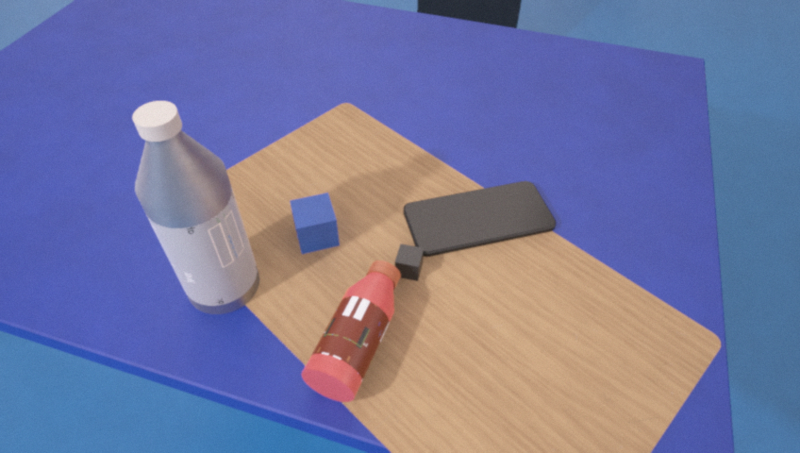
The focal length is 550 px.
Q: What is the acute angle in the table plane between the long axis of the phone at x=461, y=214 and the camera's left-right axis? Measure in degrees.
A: 15 degrees
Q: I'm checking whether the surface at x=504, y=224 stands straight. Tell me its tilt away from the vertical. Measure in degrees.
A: 90 degrees
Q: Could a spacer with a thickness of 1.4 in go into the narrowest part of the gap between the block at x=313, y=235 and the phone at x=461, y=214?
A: Yes
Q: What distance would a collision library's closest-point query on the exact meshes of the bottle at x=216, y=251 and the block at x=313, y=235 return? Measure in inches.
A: 1.8 in
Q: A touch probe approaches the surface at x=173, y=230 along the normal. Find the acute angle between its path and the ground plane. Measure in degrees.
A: 0 degrees
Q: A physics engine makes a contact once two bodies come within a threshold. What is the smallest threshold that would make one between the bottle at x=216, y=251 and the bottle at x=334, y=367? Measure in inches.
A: 3.6 in
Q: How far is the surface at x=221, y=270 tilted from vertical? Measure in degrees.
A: 0 degrees
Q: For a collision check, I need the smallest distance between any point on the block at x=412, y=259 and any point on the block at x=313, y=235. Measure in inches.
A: 2.6 in
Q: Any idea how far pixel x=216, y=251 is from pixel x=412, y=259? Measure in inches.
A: 7.2 in
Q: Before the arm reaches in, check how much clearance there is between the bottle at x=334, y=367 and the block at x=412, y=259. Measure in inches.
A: 0.5 in
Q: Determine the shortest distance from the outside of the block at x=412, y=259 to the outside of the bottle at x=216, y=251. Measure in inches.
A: 5.3 in
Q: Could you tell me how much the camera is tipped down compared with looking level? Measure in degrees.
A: 49 degrees
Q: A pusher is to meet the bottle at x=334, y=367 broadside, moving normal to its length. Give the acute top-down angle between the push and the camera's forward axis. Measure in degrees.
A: 69 degrees
